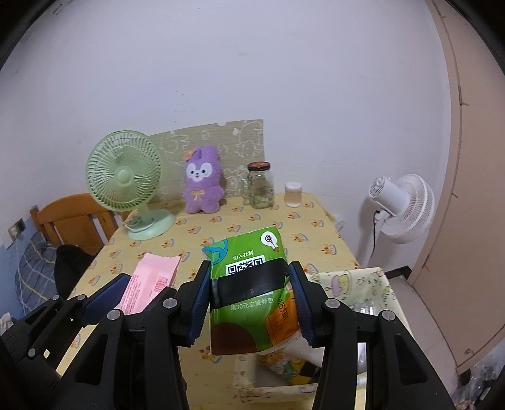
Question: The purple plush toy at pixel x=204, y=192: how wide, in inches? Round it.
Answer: Something like 5 in.

